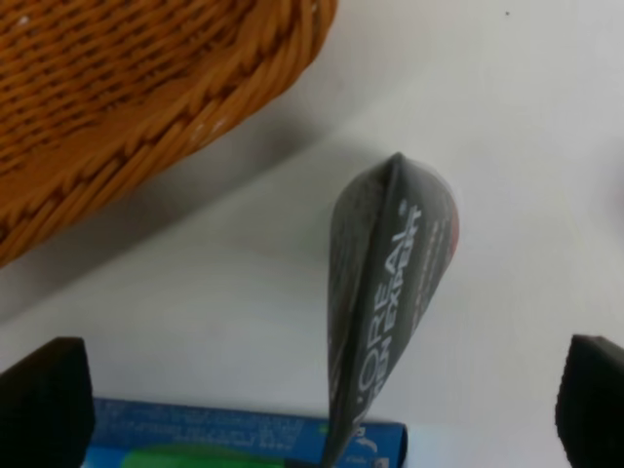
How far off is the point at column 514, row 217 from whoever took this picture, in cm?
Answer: About 24 cm from the camera.
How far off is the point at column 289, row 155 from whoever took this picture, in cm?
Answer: About 26 cm from the camera.
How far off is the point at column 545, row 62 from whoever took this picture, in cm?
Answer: About 23 cm from the camera.
